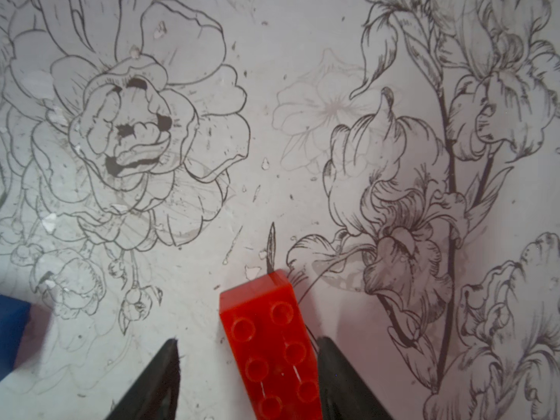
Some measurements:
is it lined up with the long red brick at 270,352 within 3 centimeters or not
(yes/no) Yes.
